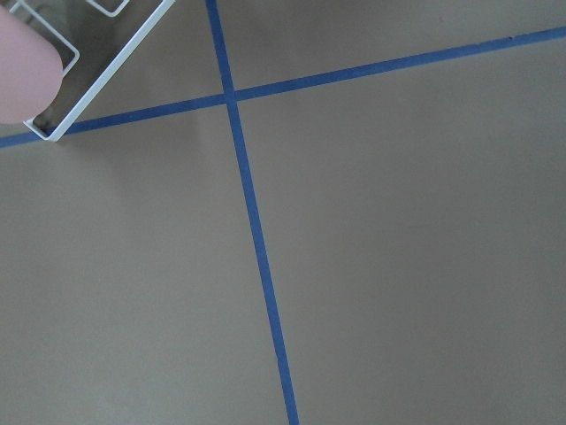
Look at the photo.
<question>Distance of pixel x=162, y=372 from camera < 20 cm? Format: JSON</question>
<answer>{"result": false}</answer>
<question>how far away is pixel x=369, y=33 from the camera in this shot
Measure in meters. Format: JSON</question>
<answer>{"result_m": 0.380}</answer>
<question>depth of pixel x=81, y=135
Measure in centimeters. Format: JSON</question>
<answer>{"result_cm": 38.6}</answer>
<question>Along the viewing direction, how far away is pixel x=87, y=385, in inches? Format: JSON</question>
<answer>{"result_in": 15.6}</answer>
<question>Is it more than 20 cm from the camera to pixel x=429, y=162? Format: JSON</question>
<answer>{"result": true}</answer>
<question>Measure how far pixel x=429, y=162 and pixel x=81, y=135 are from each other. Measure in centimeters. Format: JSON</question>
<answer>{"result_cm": 32.7}</answer>
